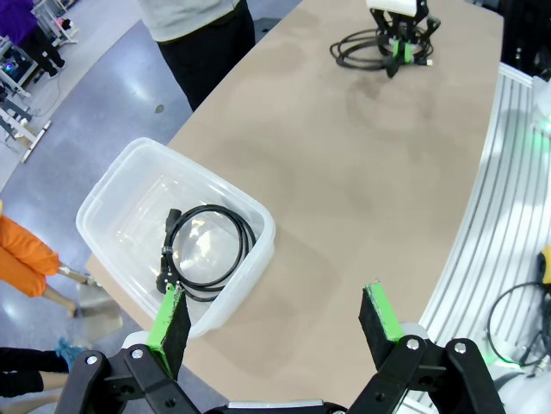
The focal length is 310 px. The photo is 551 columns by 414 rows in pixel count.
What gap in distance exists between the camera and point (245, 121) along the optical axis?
631mm

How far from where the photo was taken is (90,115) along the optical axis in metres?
2.235

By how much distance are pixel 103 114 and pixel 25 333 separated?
5.836ft

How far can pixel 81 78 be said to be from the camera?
258.4cm

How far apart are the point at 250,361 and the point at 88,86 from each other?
120.10 inches

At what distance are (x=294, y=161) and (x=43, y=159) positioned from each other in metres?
2.638

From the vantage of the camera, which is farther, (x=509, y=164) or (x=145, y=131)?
(x=145, y=131)

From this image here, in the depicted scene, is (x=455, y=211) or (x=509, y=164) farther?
(x=509, y=164)

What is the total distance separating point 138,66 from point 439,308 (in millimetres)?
2795

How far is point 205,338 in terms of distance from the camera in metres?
0.465

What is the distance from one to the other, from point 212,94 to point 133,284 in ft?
1.557

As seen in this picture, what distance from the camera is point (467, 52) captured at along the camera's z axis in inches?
23.45

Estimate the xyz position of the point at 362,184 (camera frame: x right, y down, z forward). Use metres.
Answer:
(0.150, -0.050, 0.519)

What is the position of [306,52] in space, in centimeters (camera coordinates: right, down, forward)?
(7.9, -38.9, 68.6)

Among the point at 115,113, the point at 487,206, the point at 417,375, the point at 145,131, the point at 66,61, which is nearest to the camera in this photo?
the point at 417,375

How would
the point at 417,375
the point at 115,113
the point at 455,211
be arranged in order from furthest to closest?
the point at 115,113 > the point at 455,211 > the point at 417,375

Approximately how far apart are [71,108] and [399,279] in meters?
3.074

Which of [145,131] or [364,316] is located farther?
[145,131]

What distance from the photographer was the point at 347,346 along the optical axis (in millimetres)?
418

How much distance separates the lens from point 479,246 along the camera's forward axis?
1.843ft

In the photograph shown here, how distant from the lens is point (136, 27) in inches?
108.21

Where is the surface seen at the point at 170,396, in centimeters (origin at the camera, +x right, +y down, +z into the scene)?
(-2.9, 5.2, 7.5)

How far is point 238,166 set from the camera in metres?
0.587
